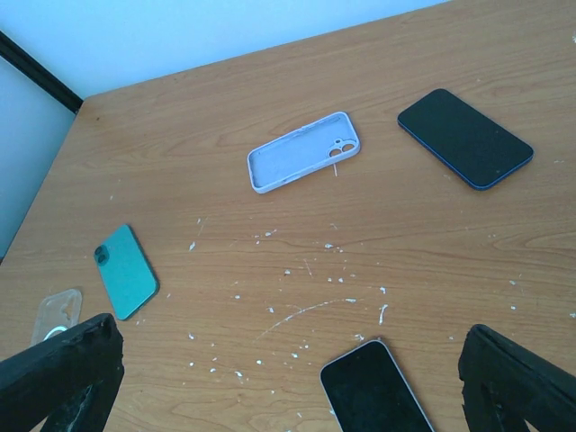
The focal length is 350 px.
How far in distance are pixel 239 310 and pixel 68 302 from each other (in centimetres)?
29.4

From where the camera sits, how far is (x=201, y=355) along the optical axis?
15.86 inches

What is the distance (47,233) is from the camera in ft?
2.042

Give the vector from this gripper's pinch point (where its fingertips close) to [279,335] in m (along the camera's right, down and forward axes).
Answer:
(-0.010, 0.098, 0.283)

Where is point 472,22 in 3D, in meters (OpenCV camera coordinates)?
(0.254, -0.263, 0.476)

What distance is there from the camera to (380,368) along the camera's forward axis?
319mm

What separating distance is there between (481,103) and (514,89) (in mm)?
39

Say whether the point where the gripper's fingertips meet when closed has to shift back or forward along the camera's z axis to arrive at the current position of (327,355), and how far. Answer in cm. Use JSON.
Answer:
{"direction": "forward", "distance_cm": 25.5}

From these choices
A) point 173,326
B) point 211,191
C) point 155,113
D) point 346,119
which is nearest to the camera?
point 173,326

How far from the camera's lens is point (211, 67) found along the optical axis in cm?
66.9

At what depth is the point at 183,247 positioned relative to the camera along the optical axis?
0.486m

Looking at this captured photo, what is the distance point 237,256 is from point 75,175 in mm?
437

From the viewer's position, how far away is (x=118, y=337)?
95 millimetres

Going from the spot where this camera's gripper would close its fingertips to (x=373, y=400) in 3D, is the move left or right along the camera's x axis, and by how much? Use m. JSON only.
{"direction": "right", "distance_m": 0.074}

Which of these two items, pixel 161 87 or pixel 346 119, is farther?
pixel 161 87

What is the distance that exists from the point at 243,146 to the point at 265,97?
96 mm

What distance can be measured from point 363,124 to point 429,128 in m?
0.087

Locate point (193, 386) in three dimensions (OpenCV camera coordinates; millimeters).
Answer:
(-105, 192, 389)

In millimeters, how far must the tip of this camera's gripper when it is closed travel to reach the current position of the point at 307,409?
285

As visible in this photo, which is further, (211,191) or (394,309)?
(211,191)

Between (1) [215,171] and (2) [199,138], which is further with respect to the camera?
(2) [199,138]

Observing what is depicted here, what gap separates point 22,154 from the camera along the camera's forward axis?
748 millimetres

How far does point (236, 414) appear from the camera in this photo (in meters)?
0.358

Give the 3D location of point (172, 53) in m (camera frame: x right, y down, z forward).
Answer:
(-0.223, -0.311, 0.677)

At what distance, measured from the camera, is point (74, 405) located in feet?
0.267

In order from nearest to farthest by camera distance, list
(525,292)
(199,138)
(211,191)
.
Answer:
(525,292) → (211,191) → (199,138)

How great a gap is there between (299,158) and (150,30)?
40.6 centimetres
